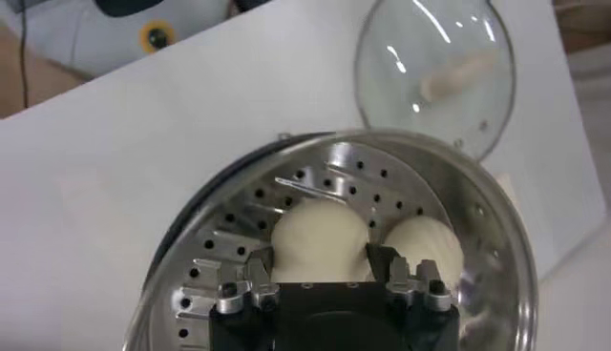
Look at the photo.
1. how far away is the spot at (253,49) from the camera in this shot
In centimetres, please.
about 37.9 cm
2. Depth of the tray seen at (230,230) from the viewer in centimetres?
about 23.8 cm
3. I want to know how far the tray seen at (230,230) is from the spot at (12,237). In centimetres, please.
about 25.2 cm
